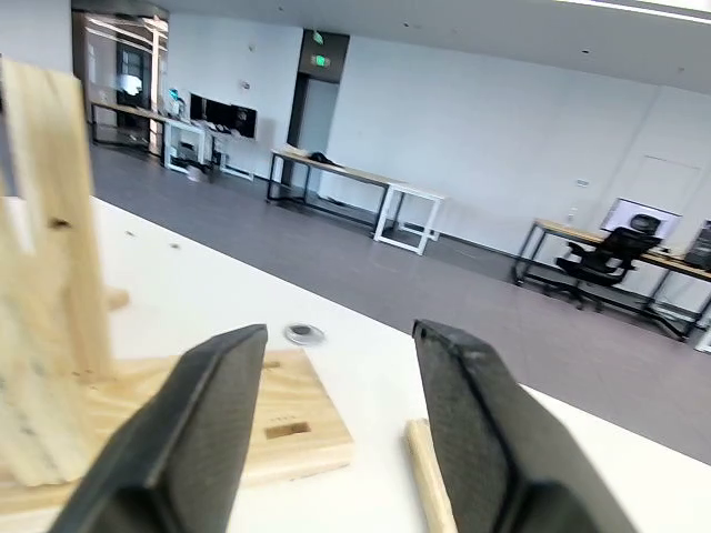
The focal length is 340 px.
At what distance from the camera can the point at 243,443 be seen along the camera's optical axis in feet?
0.269

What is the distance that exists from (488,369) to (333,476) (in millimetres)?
231

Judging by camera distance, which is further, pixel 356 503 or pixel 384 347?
pixel 384 347

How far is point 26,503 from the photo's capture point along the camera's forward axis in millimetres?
175

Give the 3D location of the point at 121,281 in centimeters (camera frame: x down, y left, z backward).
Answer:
(-1.0, 29.8, -43.6)

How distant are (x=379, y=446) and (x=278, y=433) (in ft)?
0.297

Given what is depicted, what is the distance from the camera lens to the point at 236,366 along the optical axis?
3.07 inches

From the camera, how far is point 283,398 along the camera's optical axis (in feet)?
0.929

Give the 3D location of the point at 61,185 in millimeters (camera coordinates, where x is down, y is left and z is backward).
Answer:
(-55, 156, -180)

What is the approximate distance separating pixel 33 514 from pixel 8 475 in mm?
27

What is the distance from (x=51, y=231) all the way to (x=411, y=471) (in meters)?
0.294

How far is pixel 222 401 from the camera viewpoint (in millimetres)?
71

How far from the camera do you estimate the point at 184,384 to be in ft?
0.215

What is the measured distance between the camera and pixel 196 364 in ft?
0.232

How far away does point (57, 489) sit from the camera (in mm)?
185

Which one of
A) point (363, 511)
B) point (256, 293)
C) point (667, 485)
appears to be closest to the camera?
point (363, 511)

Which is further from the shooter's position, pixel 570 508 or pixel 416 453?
pixel 416 453

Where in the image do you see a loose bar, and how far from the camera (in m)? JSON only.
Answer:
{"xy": [432, 489], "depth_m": 0.256}
